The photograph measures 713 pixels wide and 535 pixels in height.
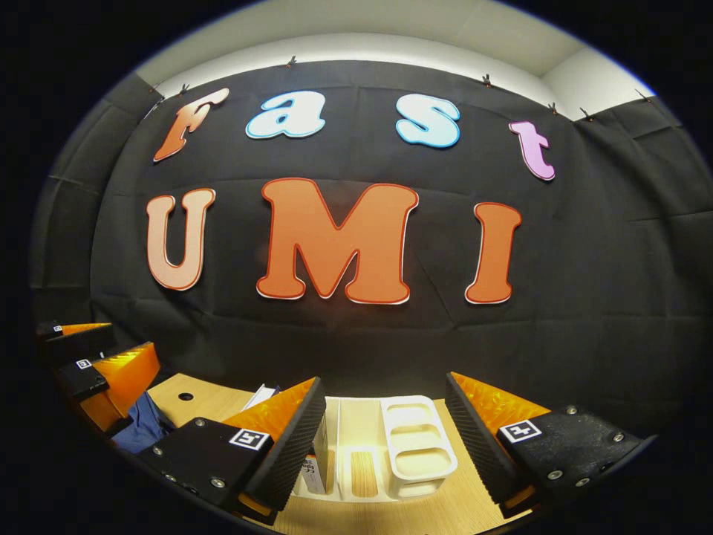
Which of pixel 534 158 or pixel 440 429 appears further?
pixel 534 158

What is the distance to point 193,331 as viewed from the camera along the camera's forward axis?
0.586 metres

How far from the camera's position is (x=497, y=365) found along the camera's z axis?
574 millimetres

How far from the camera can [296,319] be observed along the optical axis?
55.7 cm

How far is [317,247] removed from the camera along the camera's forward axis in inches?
20.78

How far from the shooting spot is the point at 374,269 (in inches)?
21.01

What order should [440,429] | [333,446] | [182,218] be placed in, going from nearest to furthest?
[440,429] < [333,446] < [182,218]

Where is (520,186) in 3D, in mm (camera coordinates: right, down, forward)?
(490, -287, 563)

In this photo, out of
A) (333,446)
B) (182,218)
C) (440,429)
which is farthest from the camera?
(182,218)

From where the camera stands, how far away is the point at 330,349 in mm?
573

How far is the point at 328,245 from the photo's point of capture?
1.731 feet

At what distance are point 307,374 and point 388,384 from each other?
0.756ft

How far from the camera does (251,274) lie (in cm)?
54.2

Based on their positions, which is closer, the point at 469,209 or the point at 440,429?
the point at 440,429

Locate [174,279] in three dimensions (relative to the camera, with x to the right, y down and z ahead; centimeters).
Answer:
(-52.1, 3.2, 53.7)

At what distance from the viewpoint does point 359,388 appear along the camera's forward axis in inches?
23.66

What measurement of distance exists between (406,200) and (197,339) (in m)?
0.751

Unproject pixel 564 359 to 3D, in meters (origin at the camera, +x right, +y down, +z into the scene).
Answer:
(0.757, 0.382, 0.563)

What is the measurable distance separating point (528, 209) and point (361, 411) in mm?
749

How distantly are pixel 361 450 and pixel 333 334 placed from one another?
334 millimetres

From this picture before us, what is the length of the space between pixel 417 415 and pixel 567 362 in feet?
2.337

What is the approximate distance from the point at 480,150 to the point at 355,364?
2.551 ft

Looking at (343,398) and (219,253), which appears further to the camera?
(219,253)
